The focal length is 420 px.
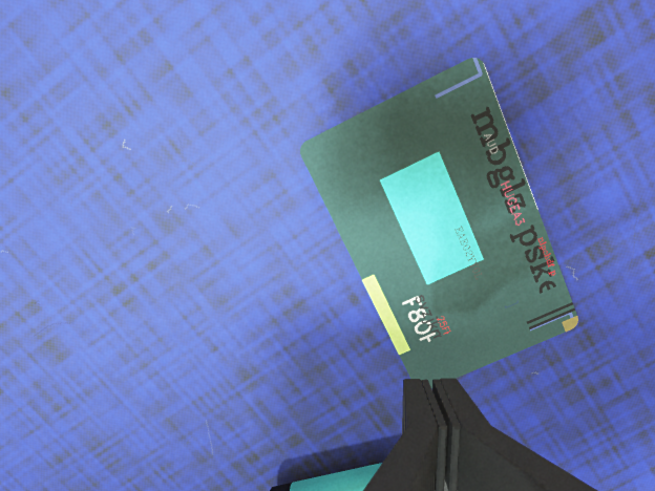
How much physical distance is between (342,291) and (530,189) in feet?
0.200

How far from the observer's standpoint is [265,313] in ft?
0.424

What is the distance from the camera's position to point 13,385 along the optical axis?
0.443 ft

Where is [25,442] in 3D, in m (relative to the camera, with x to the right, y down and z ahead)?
(-0.100, 0.065, 0.140)

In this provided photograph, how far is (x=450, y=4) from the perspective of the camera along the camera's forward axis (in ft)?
0.356

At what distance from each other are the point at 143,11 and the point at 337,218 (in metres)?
0.074

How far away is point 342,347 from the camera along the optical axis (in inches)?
5.21

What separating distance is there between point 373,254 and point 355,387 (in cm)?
4.5

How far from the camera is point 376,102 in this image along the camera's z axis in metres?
0.114

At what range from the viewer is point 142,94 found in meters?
0.113

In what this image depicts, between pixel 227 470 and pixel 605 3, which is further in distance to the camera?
pixel 227 470

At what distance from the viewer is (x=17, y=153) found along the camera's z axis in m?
0.117

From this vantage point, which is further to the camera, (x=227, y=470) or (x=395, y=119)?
(x=227, y=470)

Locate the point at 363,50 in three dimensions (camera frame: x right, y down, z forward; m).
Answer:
(0.010, -0.051, 0.111)

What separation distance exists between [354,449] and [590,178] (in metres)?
0.111

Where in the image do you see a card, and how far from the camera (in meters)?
(443, 225), 0.122 meters

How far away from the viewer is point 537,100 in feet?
0.375
